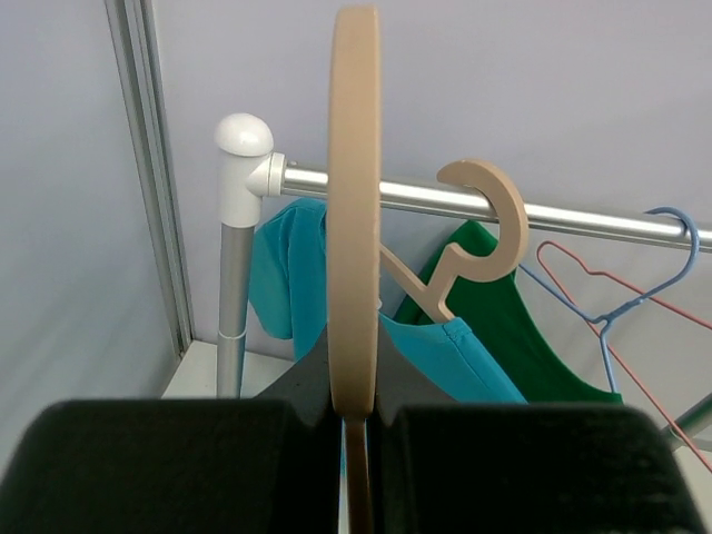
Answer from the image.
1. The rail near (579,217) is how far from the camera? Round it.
10 in
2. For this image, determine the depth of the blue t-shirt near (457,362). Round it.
12 in
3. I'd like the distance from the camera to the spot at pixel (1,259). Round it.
13 in
